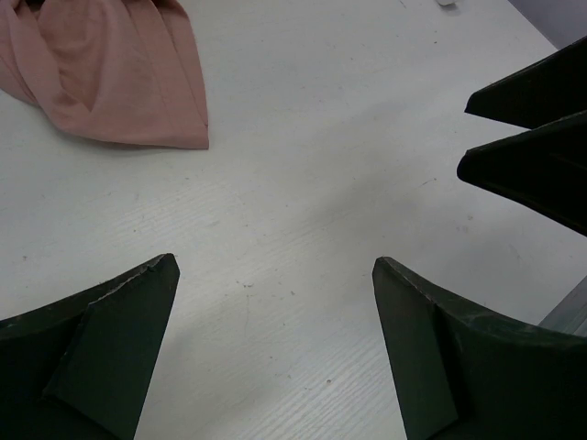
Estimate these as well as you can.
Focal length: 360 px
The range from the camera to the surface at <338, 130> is 34.2 centimetres.
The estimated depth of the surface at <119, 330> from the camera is 10.3 centimetres.
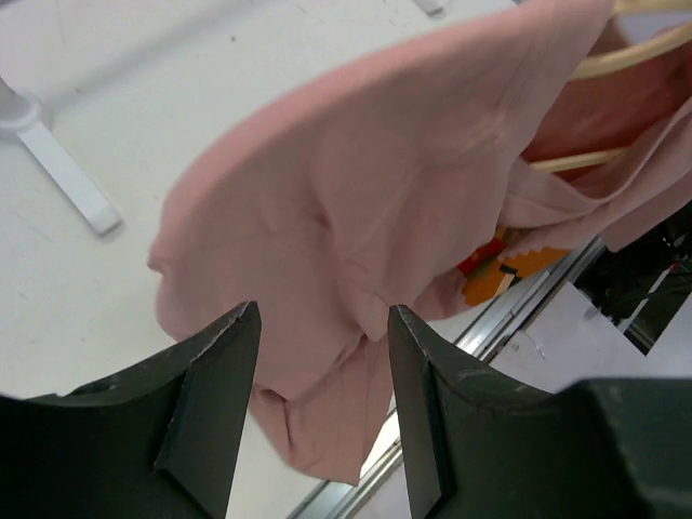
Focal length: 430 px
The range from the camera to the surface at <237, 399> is 12.0 centimetres.
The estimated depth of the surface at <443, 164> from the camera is 22.6 centimetres.
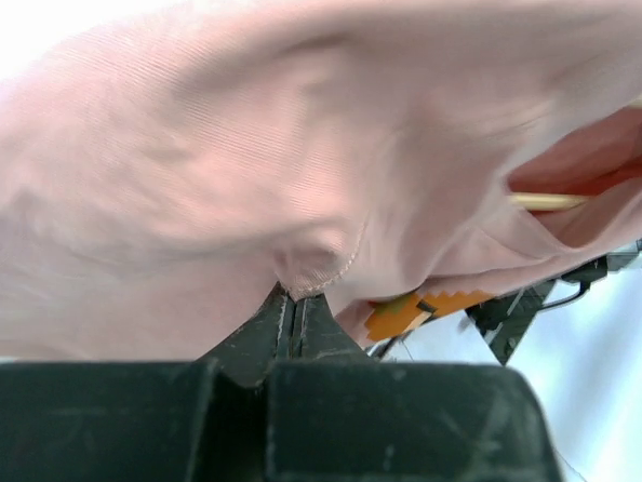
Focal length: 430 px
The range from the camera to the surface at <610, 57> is 12.7 centimetres.
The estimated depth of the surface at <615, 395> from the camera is 57.6 centimetres.
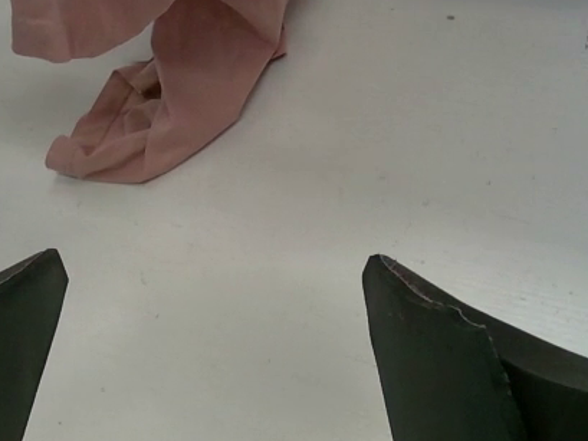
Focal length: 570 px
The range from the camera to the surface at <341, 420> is 36.5 centimetres.
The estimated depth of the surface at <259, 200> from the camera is 46.1 centimetres.
